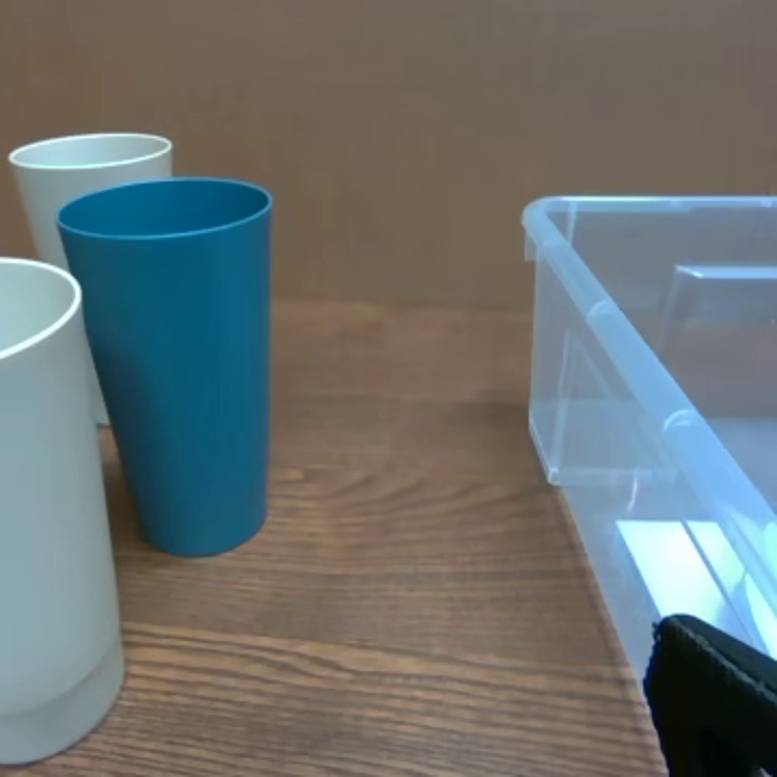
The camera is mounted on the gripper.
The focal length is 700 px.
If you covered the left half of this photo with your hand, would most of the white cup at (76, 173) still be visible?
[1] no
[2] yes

1

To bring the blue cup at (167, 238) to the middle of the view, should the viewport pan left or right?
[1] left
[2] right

1

